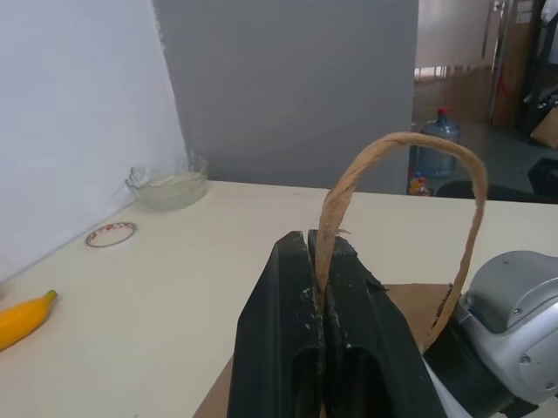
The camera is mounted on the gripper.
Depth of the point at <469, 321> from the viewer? About 184 millimeters.
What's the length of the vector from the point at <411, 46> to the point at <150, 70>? About 547 millimeters.
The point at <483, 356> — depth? About 175 millimeters.
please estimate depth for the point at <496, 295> About 176 millimeters.
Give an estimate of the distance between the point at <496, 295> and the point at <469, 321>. About 20 millimeters.
